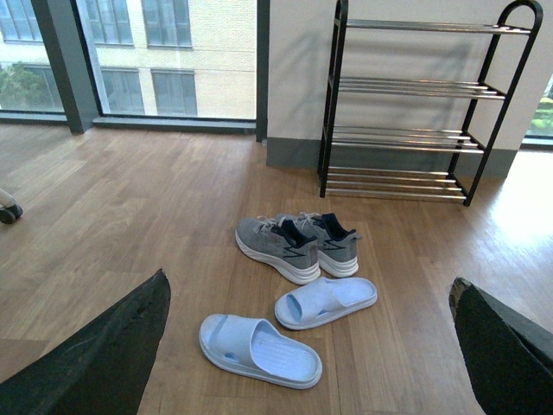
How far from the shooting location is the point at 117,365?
0.243ft

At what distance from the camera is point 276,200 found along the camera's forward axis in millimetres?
1137

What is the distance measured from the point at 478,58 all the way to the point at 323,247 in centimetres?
80.9

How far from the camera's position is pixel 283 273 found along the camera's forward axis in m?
0.82

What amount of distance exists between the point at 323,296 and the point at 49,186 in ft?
3.52

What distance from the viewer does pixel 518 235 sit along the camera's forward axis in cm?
97.5

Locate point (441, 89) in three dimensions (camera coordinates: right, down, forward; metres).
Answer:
(0.531, -0.392, 1.093)

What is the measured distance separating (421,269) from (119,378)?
0.88m

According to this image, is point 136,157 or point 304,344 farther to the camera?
point 136,157

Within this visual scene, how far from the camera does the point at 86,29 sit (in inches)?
67.68

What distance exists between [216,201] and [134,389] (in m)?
1.06

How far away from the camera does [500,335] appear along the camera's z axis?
0.256 feet

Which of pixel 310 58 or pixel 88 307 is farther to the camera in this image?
pixel 310 58

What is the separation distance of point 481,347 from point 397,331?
0.68m

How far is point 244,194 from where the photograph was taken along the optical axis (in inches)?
45.90

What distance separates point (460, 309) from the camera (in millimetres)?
92

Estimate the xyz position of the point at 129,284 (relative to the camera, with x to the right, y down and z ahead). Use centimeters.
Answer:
(-33.7, 16.5, 79.0)

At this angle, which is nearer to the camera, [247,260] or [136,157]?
[247,260]

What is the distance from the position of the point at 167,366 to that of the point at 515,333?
2.142 ft

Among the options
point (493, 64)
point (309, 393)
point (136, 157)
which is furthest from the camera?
point (136, 157)

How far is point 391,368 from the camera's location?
628mm

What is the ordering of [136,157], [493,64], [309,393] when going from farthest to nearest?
[136,157] → [493,64] → [309,393]

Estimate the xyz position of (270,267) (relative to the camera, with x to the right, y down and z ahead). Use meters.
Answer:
(-0.012, 0.135, 0.846)
